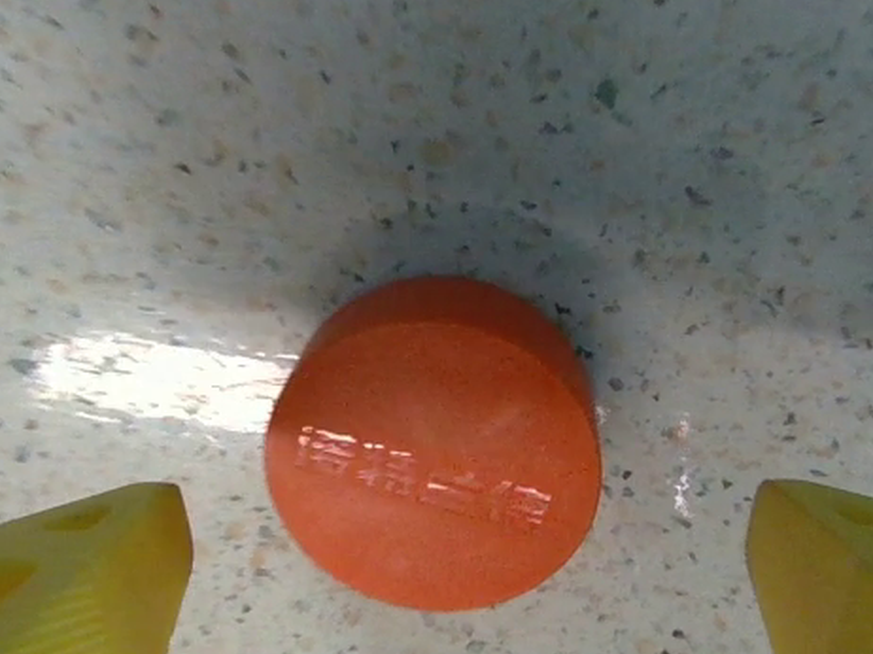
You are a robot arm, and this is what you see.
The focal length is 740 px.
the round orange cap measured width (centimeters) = 4.9
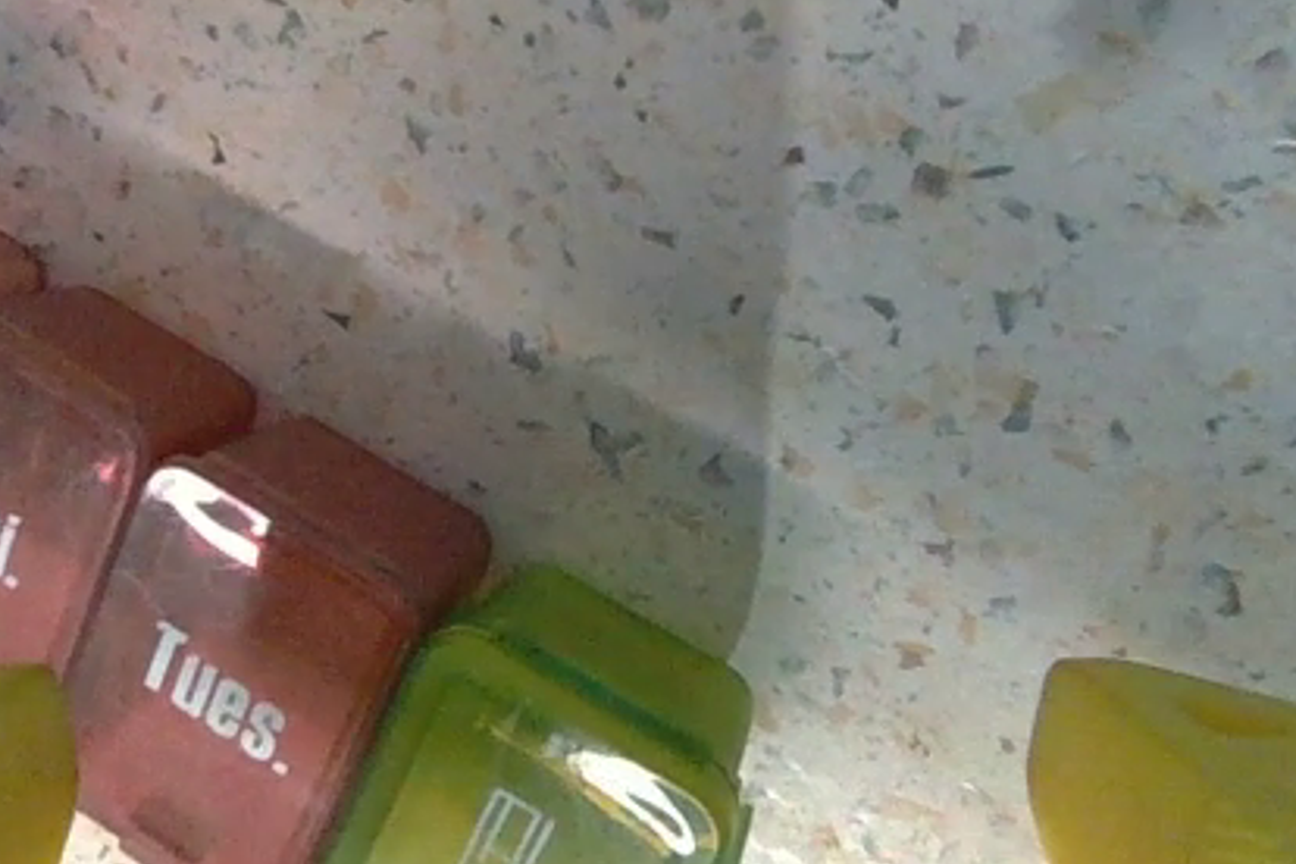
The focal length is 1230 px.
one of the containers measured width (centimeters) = 2.8
